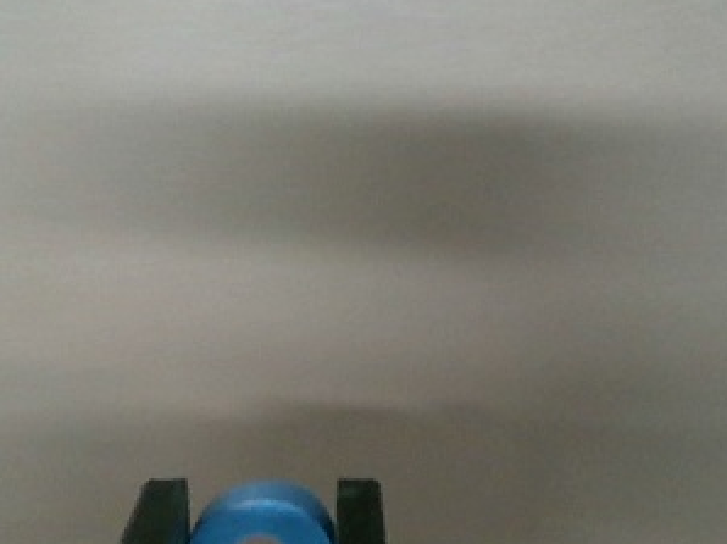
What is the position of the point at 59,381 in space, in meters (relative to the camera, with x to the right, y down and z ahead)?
(-0.071, 0.025, 0.221)

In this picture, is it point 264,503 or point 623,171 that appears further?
point 623,171

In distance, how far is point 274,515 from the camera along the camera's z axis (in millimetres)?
158

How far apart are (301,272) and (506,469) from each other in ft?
0.219

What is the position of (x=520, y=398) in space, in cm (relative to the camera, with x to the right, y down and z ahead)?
(3.6, 2.9, 22.2)

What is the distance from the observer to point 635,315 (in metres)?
0.217

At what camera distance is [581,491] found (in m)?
0.228

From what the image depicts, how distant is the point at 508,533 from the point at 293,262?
0.082 meters

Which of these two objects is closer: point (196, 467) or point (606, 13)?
point (606, 13)

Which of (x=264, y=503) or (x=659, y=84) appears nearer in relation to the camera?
(x=264, y=503)

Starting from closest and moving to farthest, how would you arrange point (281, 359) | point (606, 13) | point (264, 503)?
point (264, 503) < point (606, 13) < point (281, 359)

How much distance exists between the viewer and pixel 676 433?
8.84 inches

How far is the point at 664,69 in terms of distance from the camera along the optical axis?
203 mm

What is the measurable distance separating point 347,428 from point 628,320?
68mm

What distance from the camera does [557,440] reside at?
0.225m

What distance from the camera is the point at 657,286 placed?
21.5cm

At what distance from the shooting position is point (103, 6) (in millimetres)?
199

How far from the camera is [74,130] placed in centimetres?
20.6

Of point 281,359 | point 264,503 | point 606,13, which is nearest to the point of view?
point 264,503

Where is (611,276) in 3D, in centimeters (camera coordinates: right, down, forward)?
(5.5, 0.1, 21.5)

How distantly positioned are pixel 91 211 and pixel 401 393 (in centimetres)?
8.2

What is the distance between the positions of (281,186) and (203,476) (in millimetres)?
72

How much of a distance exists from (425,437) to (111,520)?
0.078 m
